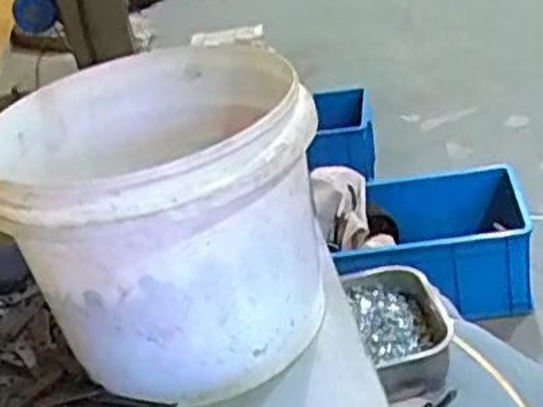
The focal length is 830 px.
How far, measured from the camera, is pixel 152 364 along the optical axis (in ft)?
1.514

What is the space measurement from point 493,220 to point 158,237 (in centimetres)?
145.5

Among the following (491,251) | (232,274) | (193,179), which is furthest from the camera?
(491,251)

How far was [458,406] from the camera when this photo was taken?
0.789 metres

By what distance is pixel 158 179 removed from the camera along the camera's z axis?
0.399 metres

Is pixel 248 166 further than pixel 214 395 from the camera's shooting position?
No

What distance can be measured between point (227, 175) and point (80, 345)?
15.1 centimetres

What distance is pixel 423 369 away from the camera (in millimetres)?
801

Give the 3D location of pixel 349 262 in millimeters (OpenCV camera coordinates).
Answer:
(161, 121, 1698)

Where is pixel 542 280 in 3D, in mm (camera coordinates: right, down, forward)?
(607, 174, 1824)

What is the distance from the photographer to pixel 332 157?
7.473 feet

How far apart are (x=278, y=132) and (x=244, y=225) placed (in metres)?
0.051

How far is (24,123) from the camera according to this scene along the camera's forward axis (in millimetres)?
526

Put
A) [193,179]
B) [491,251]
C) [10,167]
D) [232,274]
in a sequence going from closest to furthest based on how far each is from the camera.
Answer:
[193,179] < [232,274] < [10,167] < [491,251]

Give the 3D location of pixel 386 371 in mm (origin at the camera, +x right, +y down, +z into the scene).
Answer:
(111, 163, 799)

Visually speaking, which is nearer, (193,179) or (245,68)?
(193,179)

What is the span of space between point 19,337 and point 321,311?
197 millimetres

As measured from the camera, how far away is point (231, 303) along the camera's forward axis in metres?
0.451

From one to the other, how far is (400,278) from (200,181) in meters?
0.564

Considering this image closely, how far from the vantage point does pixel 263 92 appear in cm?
53.3

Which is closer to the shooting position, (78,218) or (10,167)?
(78,218)

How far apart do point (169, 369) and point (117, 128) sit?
7.31 inches

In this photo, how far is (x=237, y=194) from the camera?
416 mm
